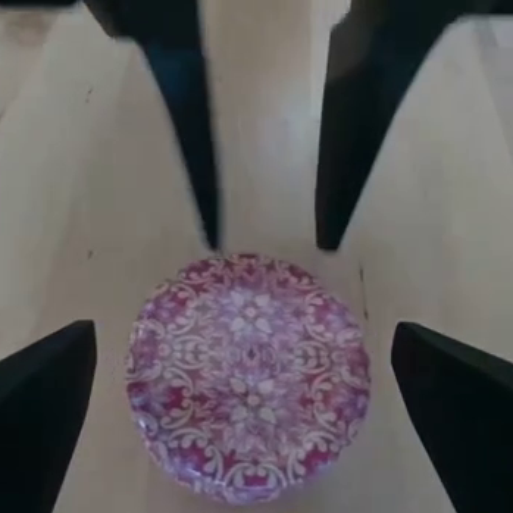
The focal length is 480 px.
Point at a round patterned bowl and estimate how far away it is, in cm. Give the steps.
Position in the image: (252, 379)
Edges: (248, 255), (248, 501)
Size in the image = 501 - 255 = 246 px
True size: about 6.0 cm
Depth = focal length * true size / size in the image = 480 * 6.0 / 246 = 11.7 cm
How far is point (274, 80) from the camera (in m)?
0.24
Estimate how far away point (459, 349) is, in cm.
8.9
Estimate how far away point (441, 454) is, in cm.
8.8
